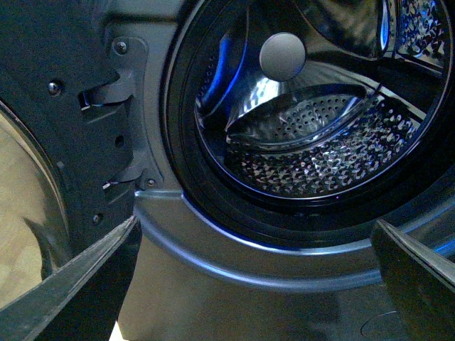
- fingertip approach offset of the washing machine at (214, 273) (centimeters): 20.8
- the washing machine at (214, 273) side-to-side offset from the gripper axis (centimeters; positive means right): -2.9
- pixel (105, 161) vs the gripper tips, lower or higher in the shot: higher
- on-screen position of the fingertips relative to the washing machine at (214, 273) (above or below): above
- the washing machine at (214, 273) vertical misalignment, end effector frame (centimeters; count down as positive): 26.5
